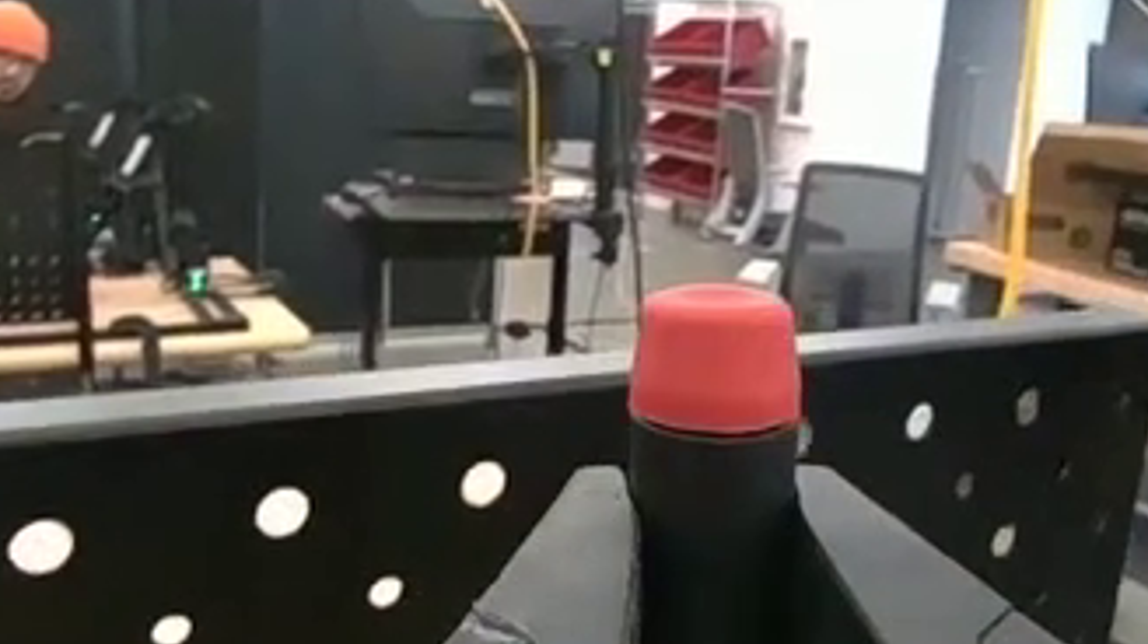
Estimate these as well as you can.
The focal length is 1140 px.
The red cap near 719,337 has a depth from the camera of 0.10 m.
